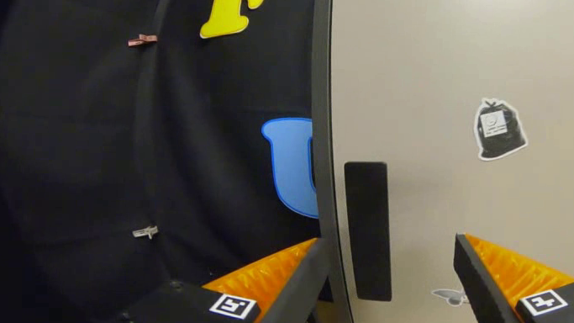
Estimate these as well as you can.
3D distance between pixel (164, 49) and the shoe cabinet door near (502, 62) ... 906 millimeters
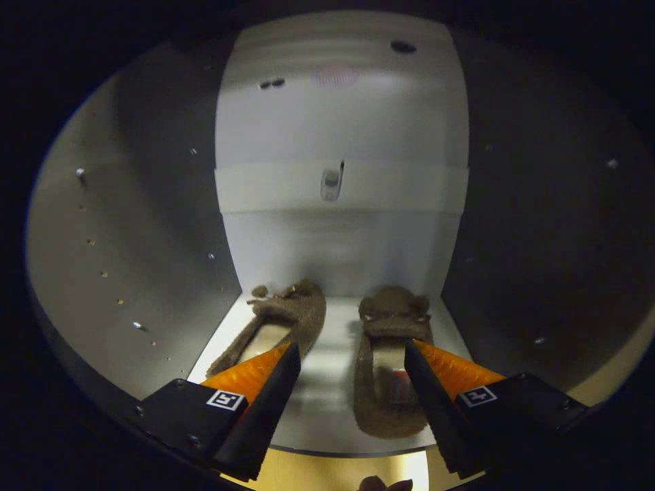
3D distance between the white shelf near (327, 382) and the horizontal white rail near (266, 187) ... 277 millimeters
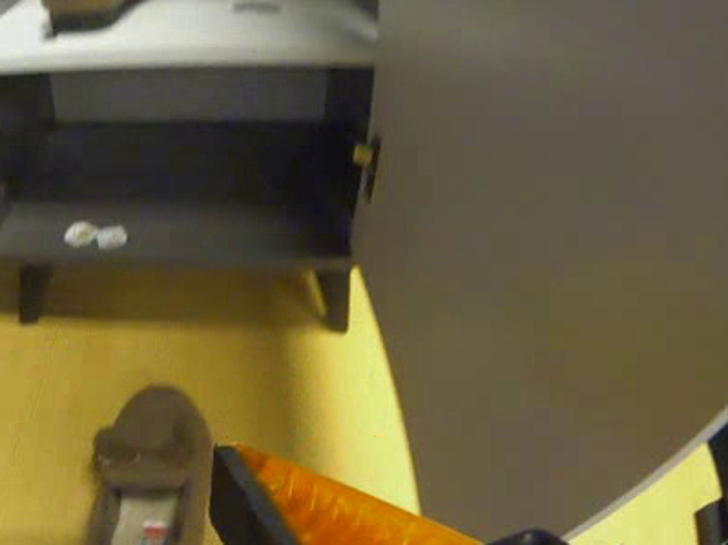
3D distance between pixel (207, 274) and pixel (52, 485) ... 312 millimeters
